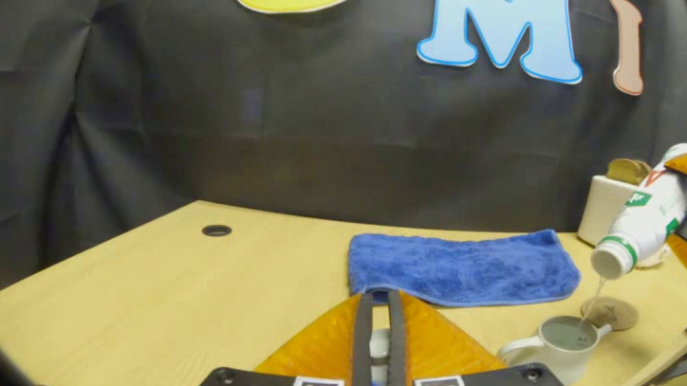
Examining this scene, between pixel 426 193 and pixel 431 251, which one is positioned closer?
pixel 431 251

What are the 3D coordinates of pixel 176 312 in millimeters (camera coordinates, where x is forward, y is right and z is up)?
(306, -206, -169)

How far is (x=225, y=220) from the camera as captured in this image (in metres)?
0.64

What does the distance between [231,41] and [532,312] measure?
0.80 metres

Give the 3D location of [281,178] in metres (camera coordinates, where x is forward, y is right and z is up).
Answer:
(0.691, -0.142, 0.035)

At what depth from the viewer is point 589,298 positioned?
1.106 ft

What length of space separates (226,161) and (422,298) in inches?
21.44

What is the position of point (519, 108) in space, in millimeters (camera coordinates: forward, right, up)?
(563, 379, 203)

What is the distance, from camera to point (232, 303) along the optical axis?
35.1cm

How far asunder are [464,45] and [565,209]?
511 mm

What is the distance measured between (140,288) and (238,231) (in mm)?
273

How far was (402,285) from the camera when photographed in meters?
0.38

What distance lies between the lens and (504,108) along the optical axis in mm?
569

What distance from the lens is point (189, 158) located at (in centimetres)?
68.5

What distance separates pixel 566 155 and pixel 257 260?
70.0 cm

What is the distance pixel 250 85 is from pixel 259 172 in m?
0.22

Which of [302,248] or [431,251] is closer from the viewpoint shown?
[431,251]

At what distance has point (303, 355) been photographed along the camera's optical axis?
0.299 feet

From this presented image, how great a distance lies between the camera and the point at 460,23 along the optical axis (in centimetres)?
52.6

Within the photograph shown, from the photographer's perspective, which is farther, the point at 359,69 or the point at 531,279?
the point at 359,69

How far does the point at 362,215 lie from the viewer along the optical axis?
693 millimetres
